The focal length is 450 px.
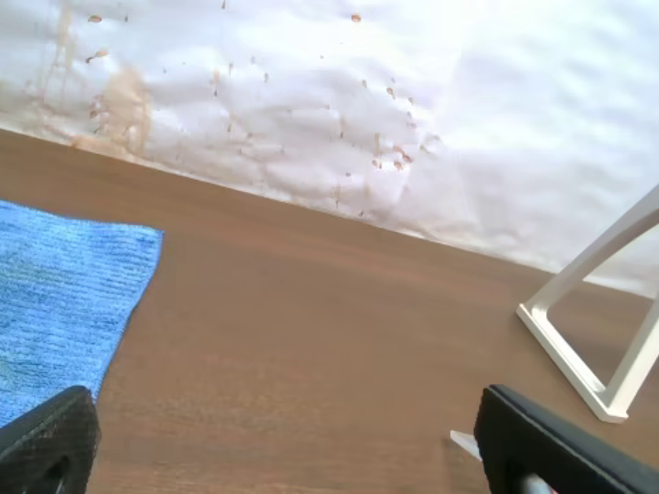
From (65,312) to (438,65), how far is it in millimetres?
507

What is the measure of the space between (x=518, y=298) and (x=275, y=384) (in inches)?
16.36

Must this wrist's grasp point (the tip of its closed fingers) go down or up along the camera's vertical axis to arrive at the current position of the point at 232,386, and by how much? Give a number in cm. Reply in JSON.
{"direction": "down", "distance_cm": 6.2}

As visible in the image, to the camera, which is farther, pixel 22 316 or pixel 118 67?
pixel 118 67

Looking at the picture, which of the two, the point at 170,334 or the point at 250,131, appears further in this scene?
the point at 250,131

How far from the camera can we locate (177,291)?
0.371 meters

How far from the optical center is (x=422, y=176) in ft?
2.104

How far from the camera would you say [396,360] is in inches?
16.02

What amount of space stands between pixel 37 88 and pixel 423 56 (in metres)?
0.469

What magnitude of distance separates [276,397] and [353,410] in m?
0.060

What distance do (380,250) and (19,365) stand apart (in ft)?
1.430

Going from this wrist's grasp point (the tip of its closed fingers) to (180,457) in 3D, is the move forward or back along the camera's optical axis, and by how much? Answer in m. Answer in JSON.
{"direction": "forward", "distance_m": 0.153}

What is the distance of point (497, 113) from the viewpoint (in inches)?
24.44

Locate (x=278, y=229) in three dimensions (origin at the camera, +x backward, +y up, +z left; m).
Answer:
(-0.537, 0.021, 0.063)

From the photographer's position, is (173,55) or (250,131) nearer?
(173,55)

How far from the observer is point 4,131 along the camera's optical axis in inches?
19.43

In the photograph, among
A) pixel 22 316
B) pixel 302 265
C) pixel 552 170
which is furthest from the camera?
pixel 552 170

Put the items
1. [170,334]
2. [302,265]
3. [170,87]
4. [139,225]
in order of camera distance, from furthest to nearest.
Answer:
[170,87]
[302,265]
[139,225]
[170,334]

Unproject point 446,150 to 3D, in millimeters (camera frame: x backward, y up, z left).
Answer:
(-631, 132, -158)

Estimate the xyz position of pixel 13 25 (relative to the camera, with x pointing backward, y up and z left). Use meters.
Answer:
(-0.457, 0.249, 0.353)

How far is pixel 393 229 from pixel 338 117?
0.187m

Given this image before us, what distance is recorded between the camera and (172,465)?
0.242m

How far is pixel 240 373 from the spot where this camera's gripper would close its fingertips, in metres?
0.239

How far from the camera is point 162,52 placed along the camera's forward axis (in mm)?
503

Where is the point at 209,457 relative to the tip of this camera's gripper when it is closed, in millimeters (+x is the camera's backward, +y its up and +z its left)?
(-161, -89, 60)

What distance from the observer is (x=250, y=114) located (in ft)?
1.823

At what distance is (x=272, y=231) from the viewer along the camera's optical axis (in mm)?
528
